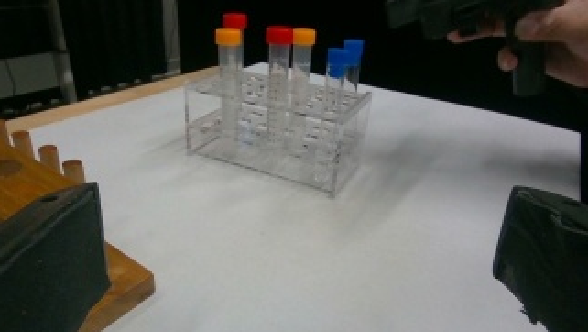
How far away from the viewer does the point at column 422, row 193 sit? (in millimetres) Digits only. 362
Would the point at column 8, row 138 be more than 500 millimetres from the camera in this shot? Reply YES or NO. NO
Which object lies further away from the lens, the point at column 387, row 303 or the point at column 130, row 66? point at column 130, row 66
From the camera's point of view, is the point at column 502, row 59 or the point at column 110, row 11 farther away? point at column 110, row 11
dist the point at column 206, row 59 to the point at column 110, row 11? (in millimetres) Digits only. 1093
